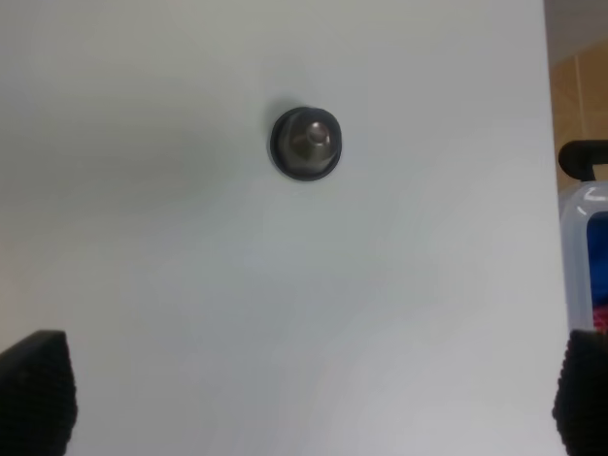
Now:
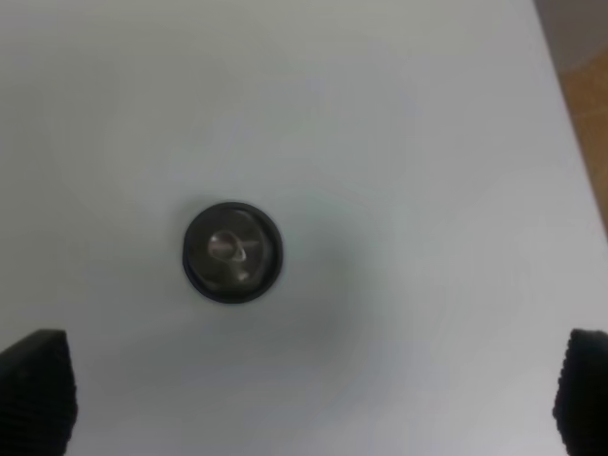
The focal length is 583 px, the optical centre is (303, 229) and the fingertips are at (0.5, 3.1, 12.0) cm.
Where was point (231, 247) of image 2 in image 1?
[324, 135]
